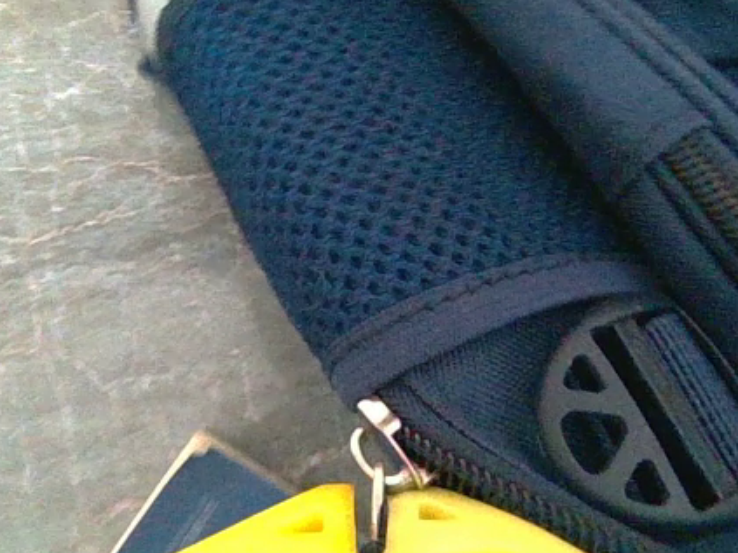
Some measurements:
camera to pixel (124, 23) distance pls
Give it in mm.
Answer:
~193 mm
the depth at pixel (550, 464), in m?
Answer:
~0.096 m
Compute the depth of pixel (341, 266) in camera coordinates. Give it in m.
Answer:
~0.107 m
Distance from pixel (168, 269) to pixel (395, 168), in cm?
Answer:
~8.5 cm
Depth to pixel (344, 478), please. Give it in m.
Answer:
~0.171 m
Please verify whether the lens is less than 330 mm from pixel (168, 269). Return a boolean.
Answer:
true
